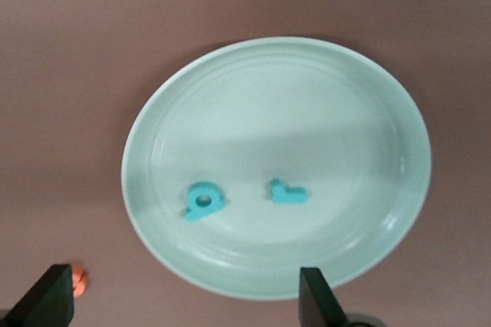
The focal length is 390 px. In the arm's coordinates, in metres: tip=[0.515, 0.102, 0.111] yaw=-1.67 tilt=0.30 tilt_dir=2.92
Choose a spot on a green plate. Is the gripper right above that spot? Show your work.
Green plate: at (293, 92)
Spot straight below the gripper: (203, 153)
Error right in the image: about 0.058 m
Error up in the image: about 0.044 m
Image right, in the arm's axes = (cos(yaw), sin(yaw)) = (cos(-1.67), sin(-1.67)) = (-0.099, -0.995)
Image up, in the arm's axes = (-sin(yaw), cos(yaw)) = (0.995, -0.099)
Move = error right * image right + error up * image up = 0.058 * (-0.099, -0.995) + 0.044 * (0.995, -0.099) = (0.038, -0.062) m
New position = tip + move = (0.515, 0.102) + (0.038, -0.062) = (0.553, 0.040) m
Length of the move = sqrt(0.038^2 + (-0.062)^2) = 0.073 m
Lined up (within 0.02 m)? 0.073 >= 0.02, so no
